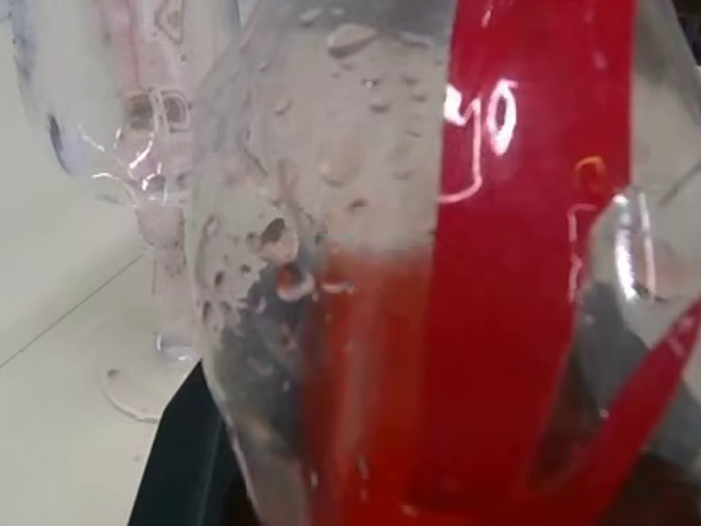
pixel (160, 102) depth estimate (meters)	0.196
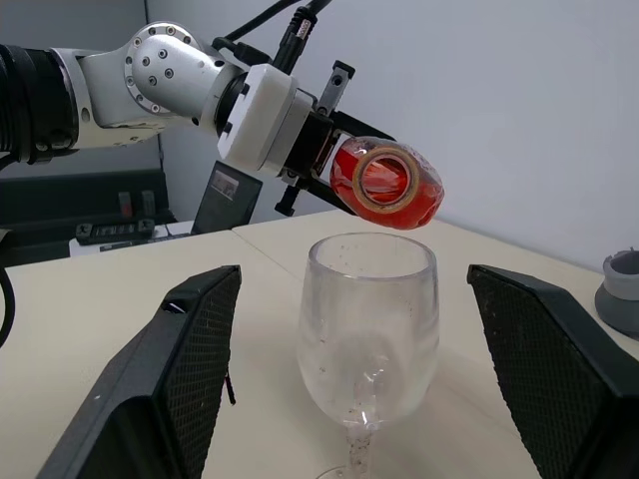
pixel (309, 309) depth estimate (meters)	0.193
